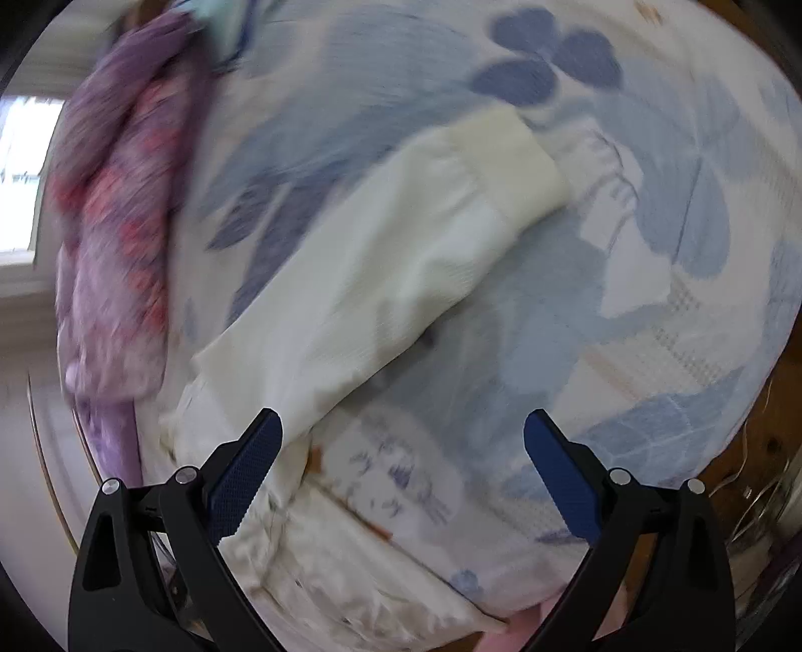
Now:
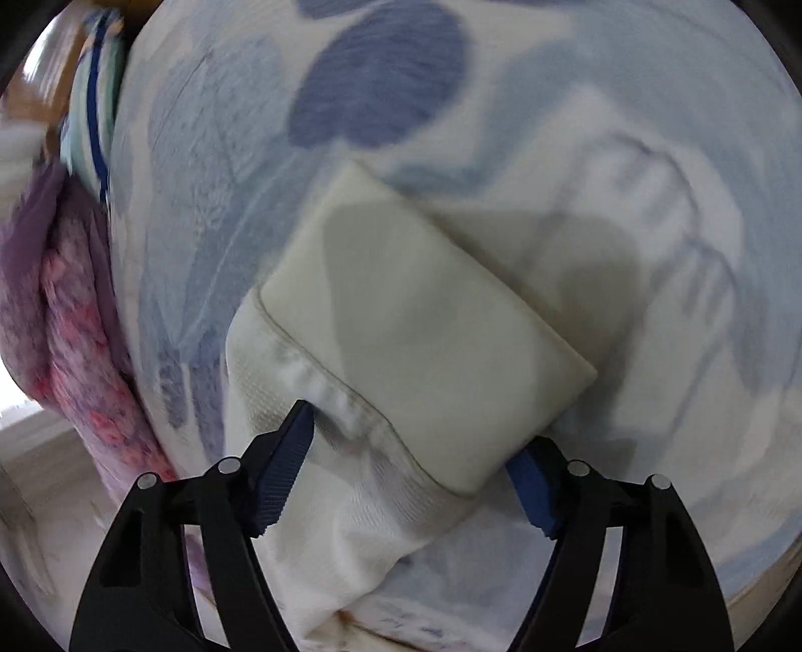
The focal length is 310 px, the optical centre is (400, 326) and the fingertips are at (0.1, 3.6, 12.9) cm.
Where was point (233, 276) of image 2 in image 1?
[392, 131]
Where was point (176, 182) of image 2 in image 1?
[353, 73]
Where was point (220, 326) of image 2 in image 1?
[359, 157]
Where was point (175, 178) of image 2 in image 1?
[353, 70]
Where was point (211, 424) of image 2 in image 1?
[284, 234]
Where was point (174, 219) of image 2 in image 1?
[342, 92]
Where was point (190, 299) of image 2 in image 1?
[330, 140]
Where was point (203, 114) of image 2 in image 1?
[399, 46]
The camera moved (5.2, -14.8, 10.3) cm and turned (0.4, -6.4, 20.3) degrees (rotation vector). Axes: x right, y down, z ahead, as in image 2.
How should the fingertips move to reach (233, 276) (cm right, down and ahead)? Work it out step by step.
Match in image 1: (392, 131)
Lens distortion: too large to triangulate
Depth ≈ 15.8 cm
Right of the camera ≈ -9.6 cm
Down from the camera ≈ -2.9 cm
Offset = (right, down, depth) - fingertips = (-9.6, -2.9, 15.8) - (0.1, 3.6, 12.9) = (-9.7, -6.5, 2.9) cm
Is that point where the fingertips would close? no
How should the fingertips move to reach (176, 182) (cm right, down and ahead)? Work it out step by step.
Match in image 1: (353, 73)
Lens distortion: too large to triangulate
Depth ≈ 17.2 cm
Right of the camera ≈ -17.3 cm
Down from the camera ≈ -11.1 cm
Offset = (right, down, depth) - fingertips = (-17.3, -11.1, 17.2) - (0.1, 3.6, 12.9) = (-17.4, -14.7, 4.3) cm
Is that point where the fingertips would close? no
